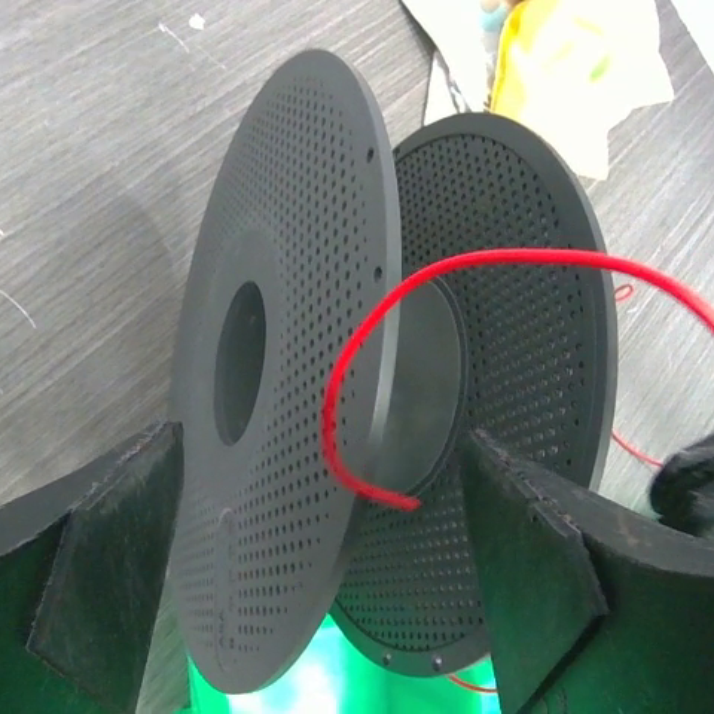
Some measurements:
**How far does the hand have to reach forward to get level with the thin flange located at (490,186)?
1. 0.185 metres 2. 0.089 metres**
2

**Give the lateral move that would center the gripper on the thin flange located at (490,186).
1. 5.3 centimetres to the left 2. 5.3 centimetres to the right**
2

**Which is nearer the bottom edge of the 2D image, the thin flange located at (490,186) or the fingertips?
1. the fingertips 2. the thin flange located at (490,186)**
1

